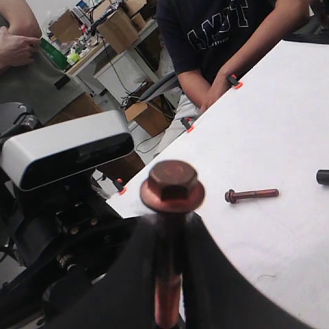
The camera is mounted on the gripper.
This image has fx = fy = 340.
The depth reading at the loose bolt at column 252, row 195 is 425 millimetres.
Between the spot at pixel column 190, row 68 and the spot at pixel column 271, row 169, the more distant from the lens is the spot at pixel column 190, row 68.
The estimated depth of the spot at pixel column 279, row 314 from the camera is 67 millimetres.
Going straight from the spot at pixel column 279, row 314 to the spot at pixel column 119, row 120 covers 126 millimetres.
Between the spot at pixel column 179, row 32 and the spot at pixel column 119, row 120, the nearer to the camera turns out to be the spot at pixel column 119, row 120.
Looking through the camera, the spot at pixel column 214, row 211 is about 460 millimetres away.
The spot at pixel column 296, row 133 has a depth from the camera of 456 millimetres.
